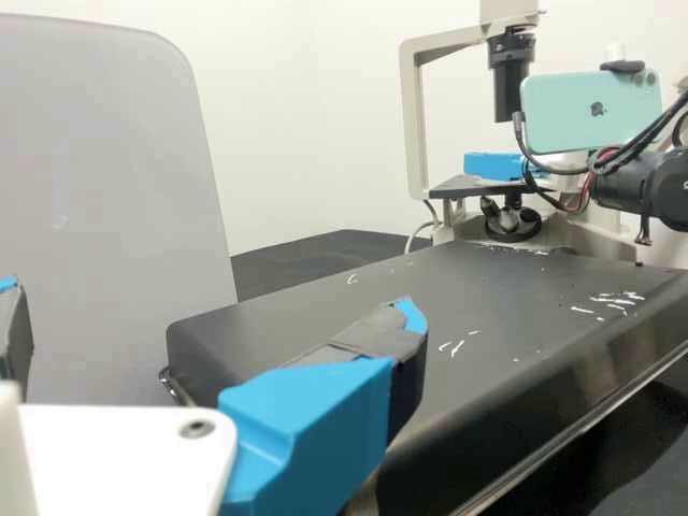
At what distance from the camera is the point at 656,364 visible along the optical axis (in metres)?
0.306

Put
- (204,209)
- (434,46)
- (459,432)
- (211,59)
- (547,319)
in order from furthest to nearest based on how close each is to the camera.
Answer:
1. (211,59)
2. (434,46)
3. (204,209)
4. (547,319)
5. (459,432)

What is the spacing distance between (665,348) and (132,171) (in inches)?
15.70

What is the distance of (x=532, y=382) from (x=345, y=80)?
1.119 metres

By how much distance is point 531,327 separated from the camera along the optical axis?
292 millimetres

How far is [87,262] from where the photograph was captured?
1.190 ft

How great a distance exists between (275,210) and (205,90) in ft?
1.055

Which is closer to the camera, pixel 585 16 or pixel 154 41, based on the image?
pixel 154 41

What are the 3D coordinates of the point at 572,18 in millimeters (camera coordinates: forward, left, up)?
(843, -399, 416)

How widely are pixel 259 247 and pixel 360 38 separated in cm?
56.5

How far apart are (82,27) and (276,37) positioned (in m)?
0.932

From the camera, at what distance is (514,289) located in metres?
0.356

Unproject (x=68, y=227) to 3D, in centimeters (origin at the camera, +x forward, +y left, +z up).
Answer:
(35.4, 19.8, 2.4)

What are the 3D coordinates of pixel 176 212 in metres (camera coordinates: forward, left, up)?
(0.407, 0.139, 0.040)

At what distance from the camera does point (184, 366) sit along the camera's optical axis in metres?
0.347

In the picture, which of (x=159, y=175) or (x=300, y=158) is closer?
(x=159, y=175)

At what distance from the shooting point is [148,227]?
15.41 inches

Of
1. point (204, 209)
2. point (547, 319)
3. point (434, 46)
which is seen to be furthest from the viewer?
point (434, 46)

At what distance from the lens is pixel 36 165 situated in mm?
338

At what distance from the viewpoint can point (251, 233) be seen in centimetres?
119.2

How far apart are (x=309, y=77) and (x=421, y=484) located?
1.224 metres

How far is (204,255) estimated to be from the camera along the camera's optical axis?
16.76 inches
